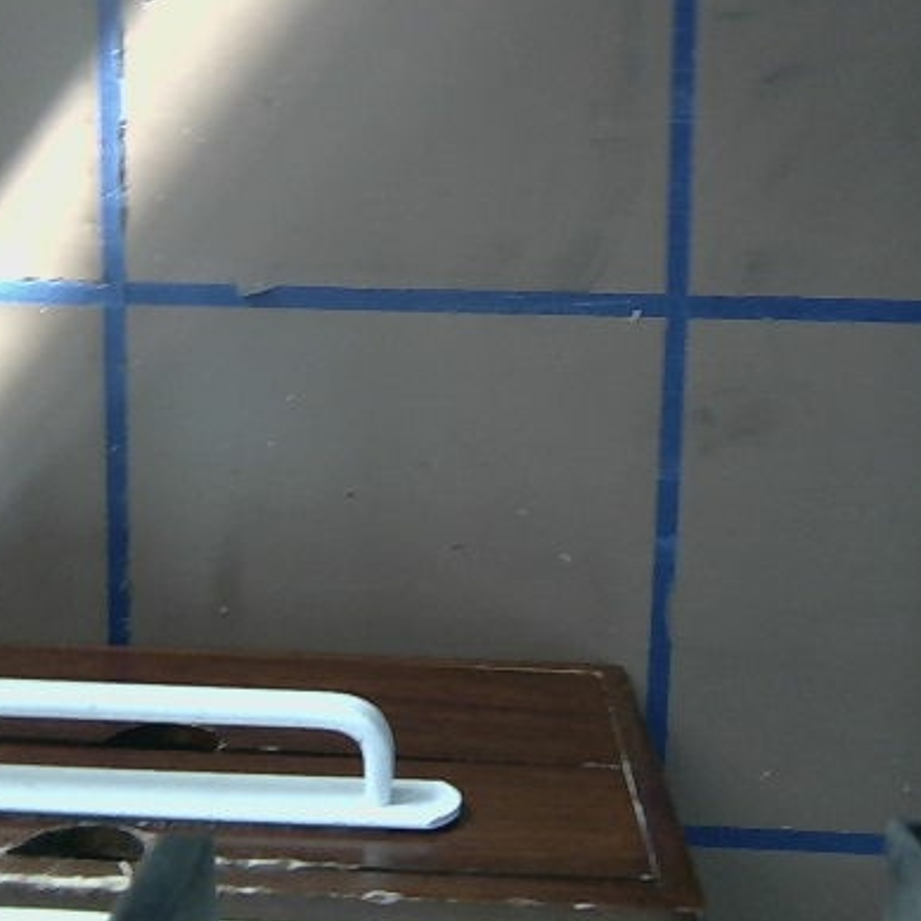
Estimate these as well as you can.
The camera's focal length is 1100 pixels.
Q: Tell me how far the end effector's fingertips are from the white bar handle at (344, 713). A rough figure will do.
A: Around 174 millimeters
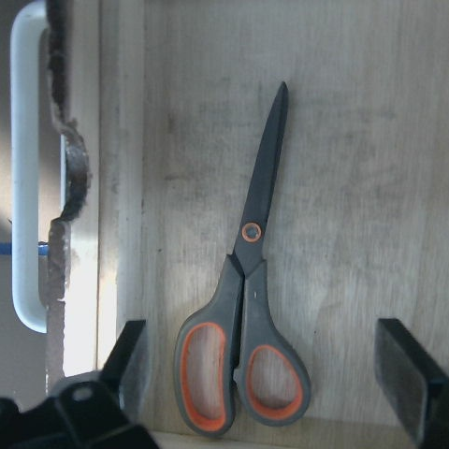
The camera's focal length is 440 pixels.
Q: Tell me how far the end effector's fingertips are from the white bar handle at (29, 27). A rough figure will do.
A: Around 178 millimeters
